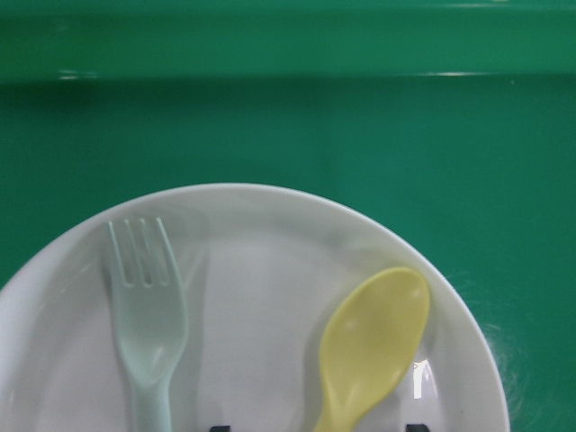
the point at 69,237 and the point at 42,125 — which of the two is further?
the point at 42,125

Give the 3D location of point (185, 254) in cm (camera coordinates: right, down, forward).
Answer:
(-3.6, 1.3, 14.7)

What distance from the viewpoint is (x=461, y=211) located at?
0.16 metres

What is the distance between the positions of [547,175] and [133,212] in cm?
15.2

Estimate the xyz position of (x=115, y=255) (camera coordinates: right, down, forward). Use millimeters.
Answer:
(-57, 12, 138)

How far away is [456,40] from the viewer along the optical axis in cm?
14.1

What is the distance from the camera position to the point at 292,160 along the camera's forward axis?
0.16m

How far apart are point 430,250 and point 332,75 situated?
7.6 centimetres

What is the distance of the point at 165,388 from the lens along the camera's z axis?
14.3cm

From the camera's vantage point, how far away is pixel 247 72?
5.97 inches

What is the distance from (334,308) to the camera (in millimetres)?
152

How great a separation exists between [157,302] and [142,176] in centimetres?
4.7

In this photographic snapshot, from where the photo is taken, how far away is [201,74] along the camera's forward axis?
0.15 m

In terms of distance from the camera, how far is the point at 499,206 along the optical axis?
6.29 inches

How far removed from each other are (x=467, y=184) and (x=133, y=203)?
120 millimetres

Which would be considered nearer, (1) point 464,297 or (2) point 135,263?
(2) point 135,263

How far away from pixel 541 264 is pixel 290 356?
10.3 cm

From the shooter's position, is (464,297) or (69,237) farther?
(464,297)

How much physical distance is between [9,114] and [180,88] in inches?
2.43

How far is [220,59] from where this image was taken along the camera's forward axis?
0.476 ft

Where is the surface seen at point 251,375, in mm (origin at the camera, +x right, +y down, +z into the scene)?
(-13, 57, 152)
